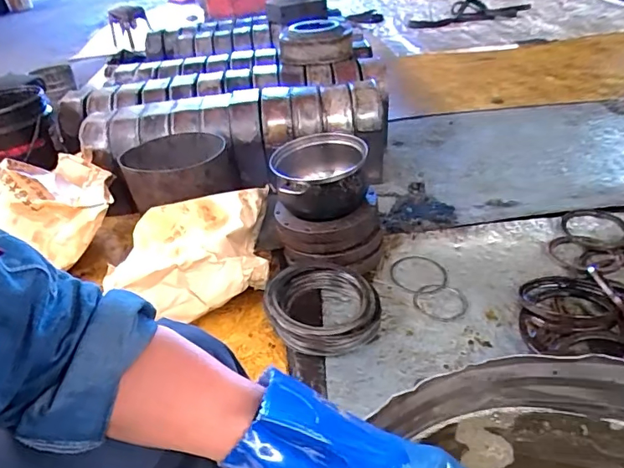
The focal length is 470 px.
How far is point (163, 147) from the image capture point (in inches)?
53.45

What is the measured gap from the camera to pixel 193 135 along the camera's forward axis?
1.369 meters

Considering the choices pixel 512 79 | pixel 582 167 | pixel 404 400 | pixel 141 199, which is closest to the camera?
pixel 404 400

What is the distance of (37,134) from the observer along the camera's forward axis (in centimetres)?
153.5

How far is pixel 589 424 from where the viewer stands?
49.8 cm

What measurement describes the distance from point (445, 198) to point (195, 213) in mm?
707

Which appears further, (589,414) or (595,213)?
(595,213)

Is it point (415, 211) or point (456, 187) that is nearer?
point (415, 211)

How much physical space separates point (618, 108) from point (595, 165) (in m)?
0.609

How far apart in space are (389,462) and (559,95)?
2.464 m

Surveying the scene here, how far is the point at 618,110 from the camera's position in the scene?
77.96 inches

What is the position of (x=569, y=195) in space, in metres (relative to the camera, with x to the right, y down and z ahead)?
(0.768, -0.115, 1.408)

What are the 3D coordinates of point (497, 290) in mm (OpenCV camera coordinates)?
(416, 126, 1064)

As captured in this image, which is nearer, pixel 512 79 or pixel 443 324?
pixel 443 324

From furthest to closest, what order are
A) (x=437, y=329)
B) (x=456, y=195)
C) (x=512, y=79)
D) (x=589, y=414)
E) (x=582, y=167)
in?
(x=512, y=79)
(x=582, y=167)
(x=456, y=195)
(x=437, y=329)
(x=589, y=414)

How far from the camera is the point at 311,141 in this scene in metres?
1.135

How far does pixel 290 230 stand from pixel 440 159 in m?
0.767

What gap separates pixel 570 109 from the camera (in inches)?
80.81

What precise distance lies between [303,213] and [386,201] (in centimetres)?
43.9

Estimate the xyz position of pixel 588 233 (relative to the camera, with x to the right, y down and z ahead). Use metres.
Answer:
(0.691, -0.002, 1.184)

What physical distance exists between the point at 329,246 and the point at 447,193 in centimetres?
57.1

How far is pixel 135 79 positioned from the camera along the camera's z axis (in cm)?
189.2

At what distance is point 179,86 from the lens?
173.6 centimetres
